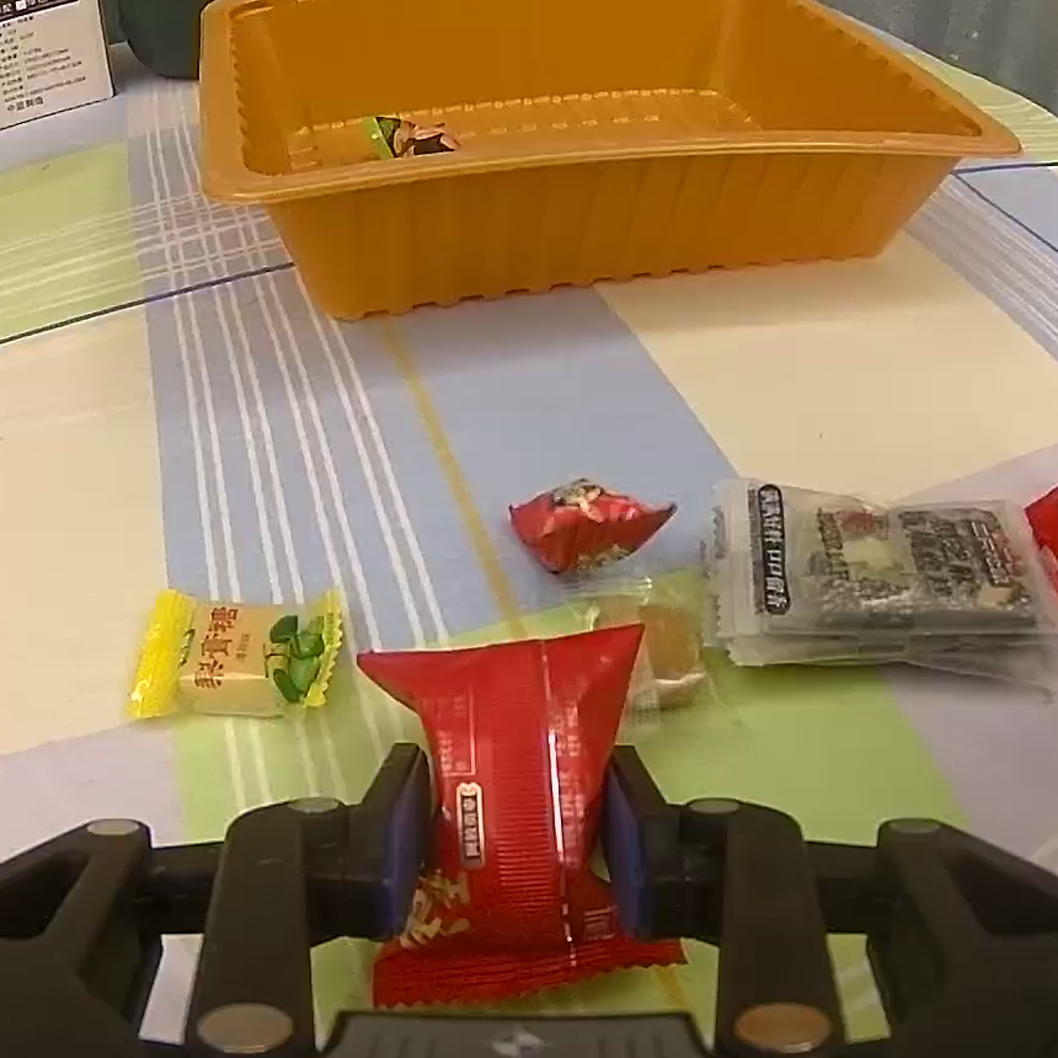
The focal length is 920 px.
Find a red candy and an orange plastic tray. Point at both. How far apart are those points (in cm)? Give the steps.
Red candy: pixel (576, 527), depth ≈ 20.2 cm
Orange plastic tray: pixel (576, 171), depth ≈ 24.5 cm
Offset across the image ≈ 10.2 cm
Depth offset = 24.5 - 20.2 = 4.3 cm
Distance = √(offset across the image² + depth offset²) = √(10.2² + 4.3²) = 11.1 cm
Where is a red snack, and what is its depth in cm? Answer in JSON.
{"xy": [508, 915], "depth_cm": 12.9}
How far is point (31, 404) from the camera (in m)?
0.26
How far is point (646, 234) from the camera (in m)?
0.28
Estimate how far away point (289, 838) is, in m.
0.09
